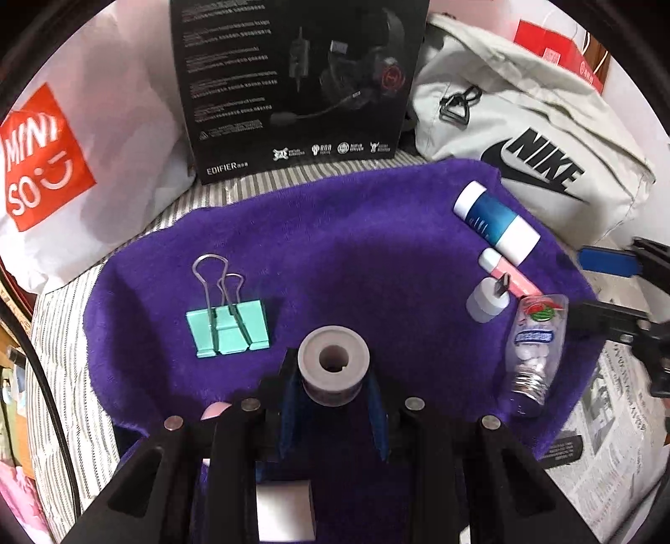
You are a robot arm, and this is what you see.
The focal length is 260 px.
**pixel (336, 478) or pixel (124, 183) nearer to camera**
Pixel (336, 478)

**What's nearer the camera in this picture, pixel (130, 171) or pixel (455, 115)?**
Pixel (130, 171)

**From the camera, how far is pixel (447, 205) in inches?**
Roughly 8.0 inches

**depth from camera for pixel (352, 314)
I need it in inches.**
Roughly 5.9 inches

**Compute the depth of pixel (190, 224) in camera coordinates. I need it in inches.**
Roughly 5.4 inches

